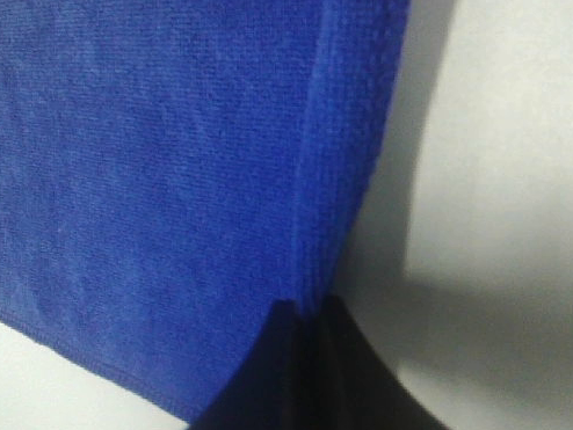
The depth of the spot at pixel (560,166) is 4 inches.
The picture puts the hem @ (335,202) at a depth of 4 inches.
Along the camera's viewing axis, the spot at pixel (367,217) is 5 inches out.
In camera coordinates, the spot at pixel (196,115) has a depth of 5 inches.
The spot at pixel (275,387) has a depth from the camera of 3 inches.
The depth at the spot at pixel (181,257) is 6 inches.
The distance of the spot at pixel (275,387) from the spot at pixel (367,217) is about 2 inches.
